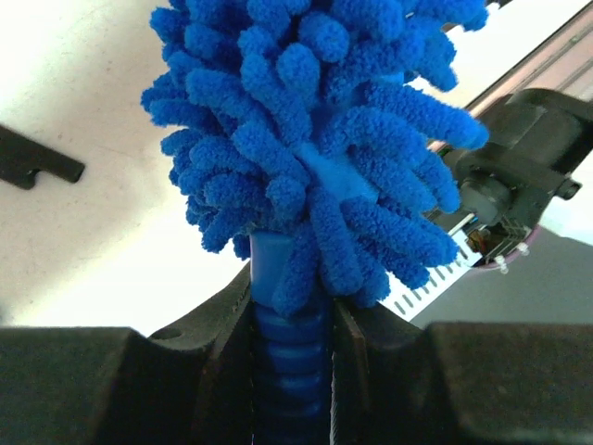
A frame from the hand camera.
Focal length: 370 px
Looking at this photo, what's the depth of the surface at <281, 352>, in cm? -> 9.9 centimetres, roughly.
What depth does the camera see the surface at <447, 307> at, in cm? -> It's about 38.2 centimetres away.
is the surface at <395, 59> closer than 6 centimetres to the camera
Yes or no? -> No.
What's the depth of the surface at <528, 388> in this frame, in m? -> About 0.031 metres from the camera.
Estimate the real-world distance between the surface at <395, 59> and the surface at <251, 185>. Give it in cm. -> Estimated: 4.6 centimetres.
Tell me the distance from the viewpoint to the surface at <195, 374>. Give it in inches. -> The camera is 1.9 inches from the surface at <195, 374>.
